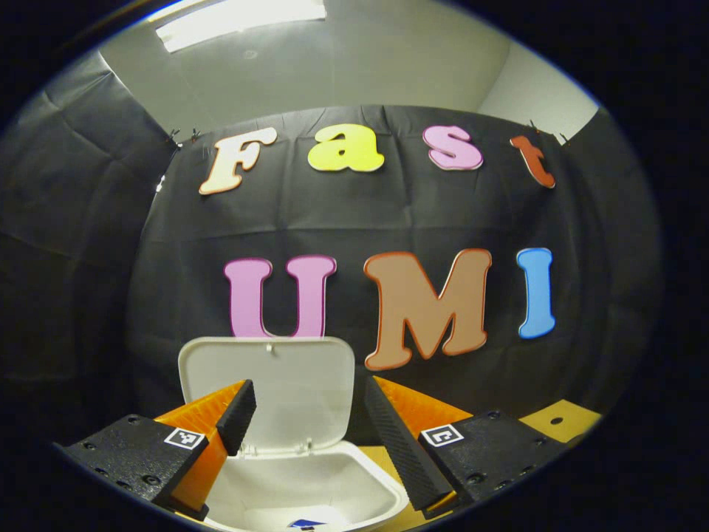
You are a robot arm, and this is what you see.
Looking from the camera, how much further away is the spot at pixel (456, 157) than the spot at pixel (261, 435)?
403 mm
What's the camera depth reading for the spot at pixel (247, 316)?
532 mm
Depth reading at the spot at pixel (162, 400)?
467 mm
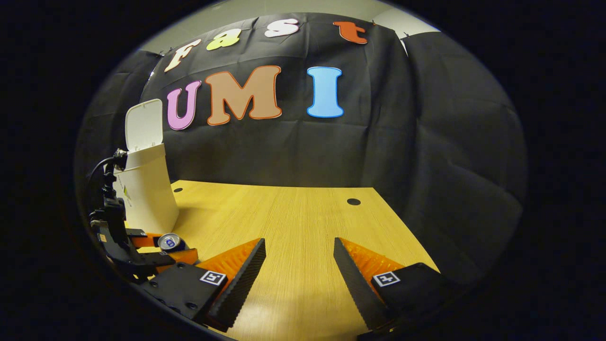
Looking from the camera, how much further away is the spot at pixel (357, 183) than the spot at pixel (360, 203)?
149 mm
What's the camera depth reading for the spot at pixel (354, 194)?
659 mm
Depth reading at the spot at pixel (217, 133)?
625 mm
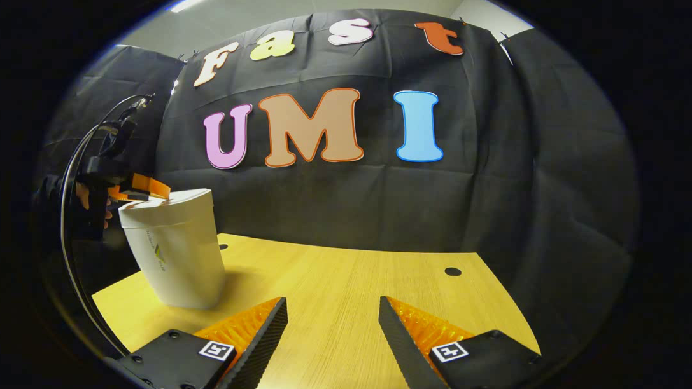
Looking from the camera, how much further away is the spot at pixel (474, 150) than the spot at pixel (484, 319)?
306 mm
What's the camera depth reading for the spot at pixel (298, 170)?
720 mm
Depth reading at the spot at pixel (303, 316)?
356 mm
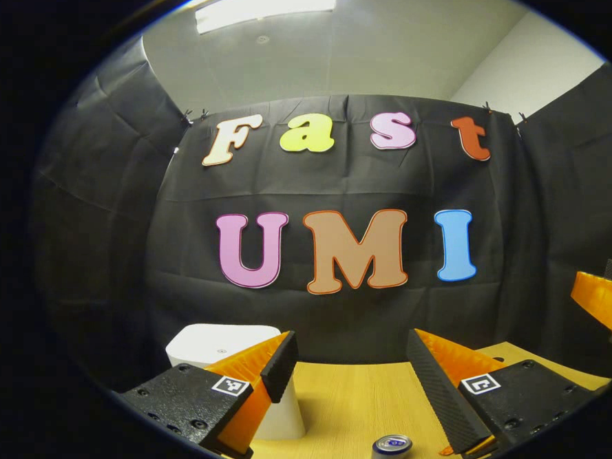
Looking from the camera, how much further away is the spot at pixel (171, 200) than the spot at pixel (376, 113)?
127 mm
What's the camera depth reading for the spot at pixel (424, 140)?
675 mm
Depth reading at the spot at pixel (326, 348)?
656 mm
